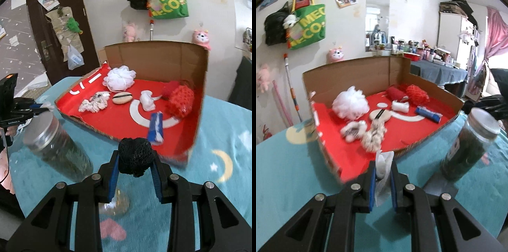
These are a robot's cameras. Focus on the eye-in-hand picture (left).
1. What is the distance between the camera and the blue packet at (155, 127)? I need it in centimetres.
22.3cm.
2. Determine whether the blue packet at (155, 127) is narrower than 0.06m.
Yes.
